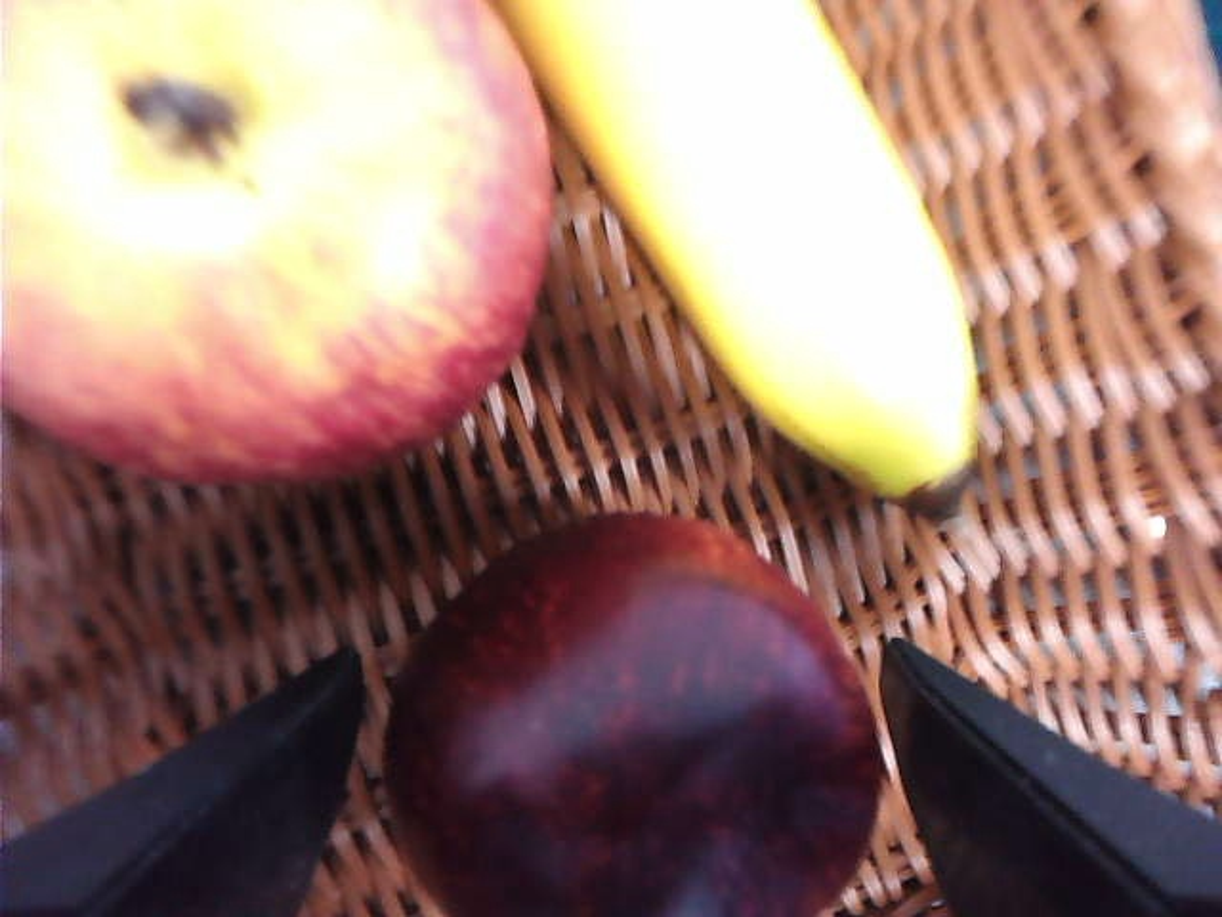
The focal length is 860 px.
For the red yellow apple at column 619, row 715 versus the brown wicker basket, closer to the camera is the red yellow apple.
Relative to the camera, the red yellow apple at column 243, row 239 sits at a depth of 3.2 inches.
